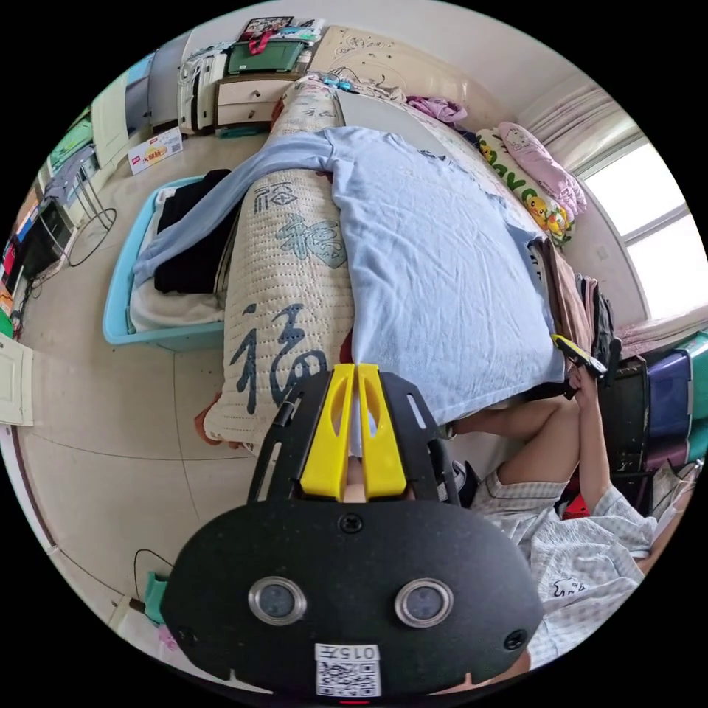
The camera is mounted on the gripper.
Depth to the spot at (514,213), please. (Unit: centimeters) roughly 59.2cm
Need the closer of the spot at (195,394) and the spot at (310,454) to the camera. the spot at (310,454)
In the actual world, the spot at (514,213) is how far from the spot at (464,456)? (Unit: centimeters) roughly 109.9cm
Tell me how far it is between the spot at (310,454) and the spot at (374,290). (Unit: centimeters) roughly 17.0cm
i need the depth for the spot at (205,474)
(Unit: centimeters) roughly 49.3cm
